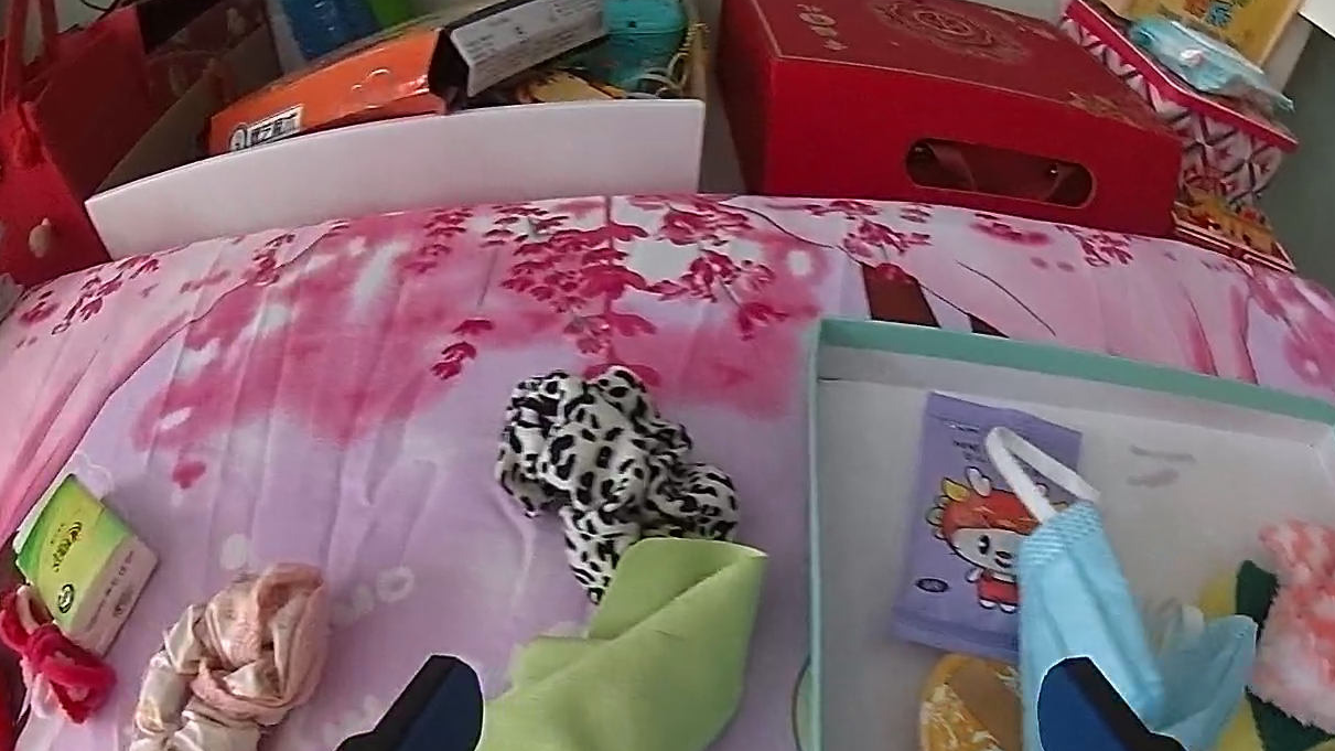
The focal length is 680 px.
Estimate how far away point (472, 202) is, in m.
0.320
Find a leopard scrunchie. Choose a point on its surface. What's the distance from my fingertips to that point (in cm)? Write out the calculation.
Where the fingertips would meet: pixel (754, 648), depth ~ 13.1 cm
Leopard scrunchie: pixel (605, 464), depth ~ 18.7 cm
Ahead = object depth - fingertip depth = 18.7 - 13.1 = 5.6 cm
Right of the fingertips ~ -4.2 cm
Down from the fingertips ~ -3.7 cm
Distance = sqrt(ahead**2 + right**2 + down**2) = sqrt(5.6**2 + (-4.2)**2 + (-3.7)**2) = 7.9 cm
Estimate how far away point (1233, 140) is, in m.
0.448
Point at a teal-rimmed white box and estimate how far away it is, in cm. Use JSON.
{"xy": [1079, 360], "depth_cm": 24.8}
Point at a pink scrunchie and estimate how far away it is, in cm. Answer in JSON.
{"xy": [230, 685], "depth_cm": 14.2}
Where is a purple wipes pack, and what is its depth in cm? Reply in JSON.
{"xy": [964, 530], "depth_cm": 20.4}
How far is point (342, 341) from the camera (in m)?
0.242
